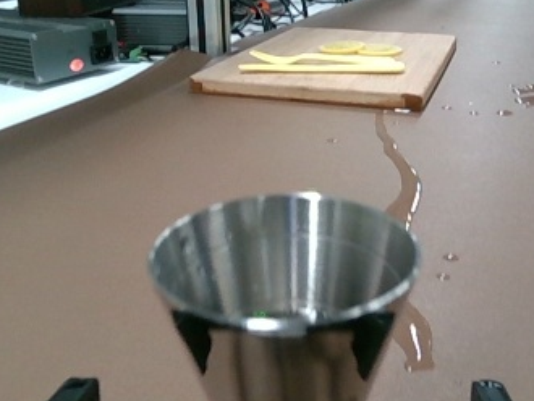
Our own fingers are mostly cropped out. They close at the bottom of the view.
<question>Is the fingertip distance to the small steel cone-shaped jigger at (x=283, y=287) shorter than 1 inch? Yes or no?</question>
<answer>no</answer>
